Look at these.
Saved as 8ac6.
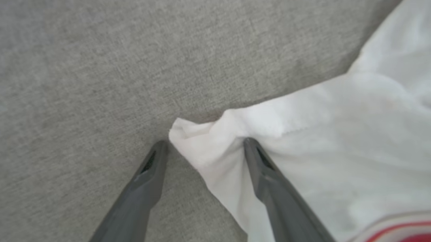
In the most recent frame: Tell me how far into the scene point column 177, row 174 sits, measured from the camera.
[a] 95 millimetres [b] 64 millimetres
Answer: [a]
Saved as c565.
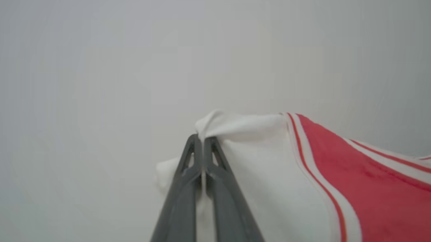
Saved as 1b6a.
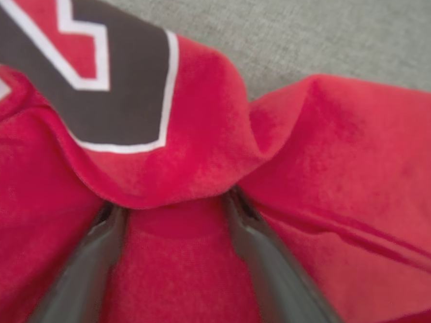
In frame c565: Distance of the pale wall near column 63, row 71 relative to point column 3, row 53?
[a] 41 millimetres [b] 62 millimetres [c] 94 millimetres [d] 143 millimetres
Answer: [c]
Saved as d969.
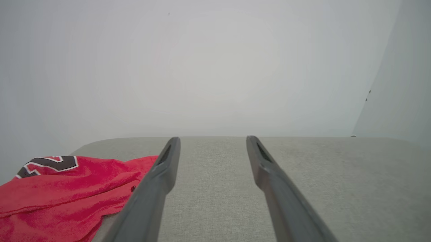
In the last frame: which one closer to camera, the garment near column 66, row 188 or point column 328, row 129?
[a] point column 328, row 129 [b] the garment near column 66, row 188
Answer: [b]
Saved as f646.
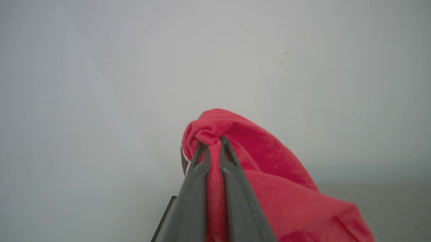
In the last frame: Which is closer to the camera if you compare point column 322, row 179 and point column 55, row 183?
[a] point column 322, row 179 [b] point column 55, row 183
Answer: [b]
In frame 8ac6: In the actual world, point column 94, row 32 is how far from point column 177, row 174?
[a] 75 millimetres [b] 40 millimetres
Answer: [a]
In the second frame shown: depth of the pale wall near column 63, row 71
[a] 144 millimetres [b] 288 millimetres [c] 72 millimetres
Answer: [b]
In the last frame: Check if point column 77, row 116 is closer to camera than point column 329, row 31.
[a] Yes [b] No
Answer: [b]
